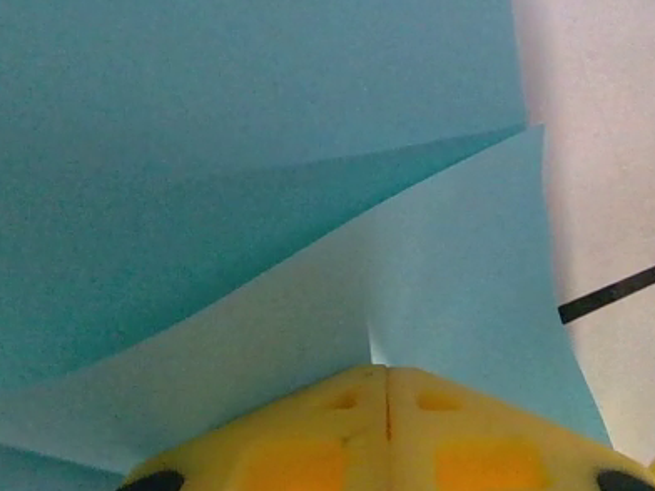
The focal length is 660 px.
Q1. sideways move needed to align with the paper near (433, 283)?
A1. 0.8 cm right

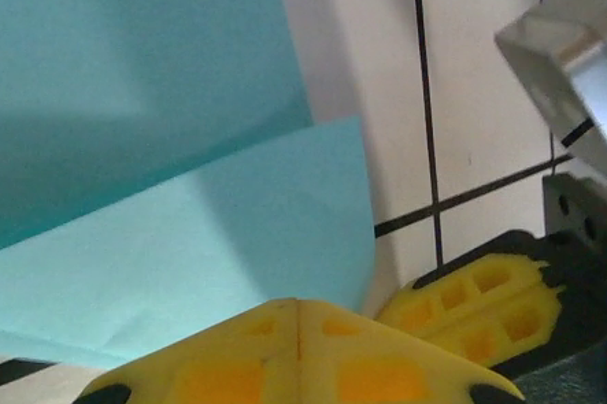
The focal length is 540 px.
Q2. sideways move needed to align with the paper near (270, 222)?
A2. 0.5 cm left

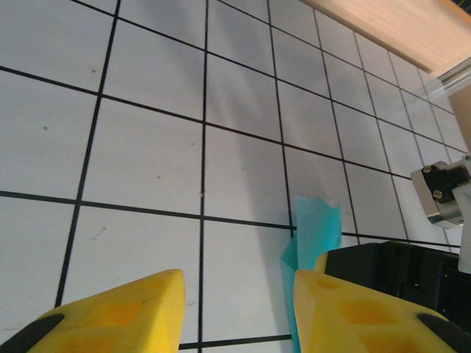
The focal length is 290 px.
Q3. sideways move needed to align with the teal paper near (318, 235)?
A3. 8.8 cm right

